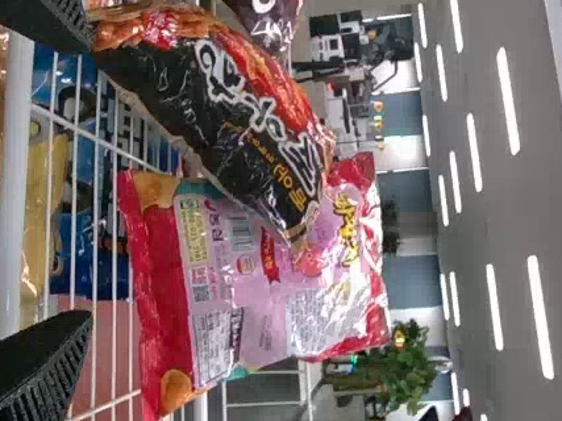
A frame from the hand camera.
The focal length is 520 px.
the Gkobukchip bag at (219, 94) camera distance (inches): 13.9
